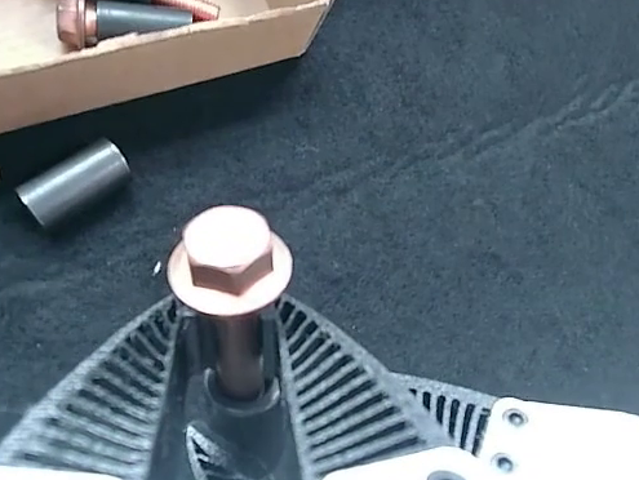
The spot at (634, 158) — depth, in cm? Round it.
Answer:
~29cm
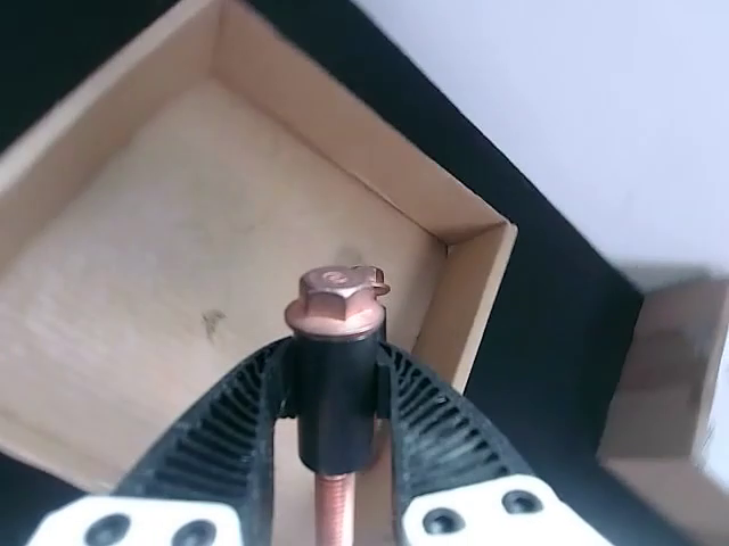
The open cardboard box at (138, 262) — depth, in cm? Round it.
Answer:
~18cm
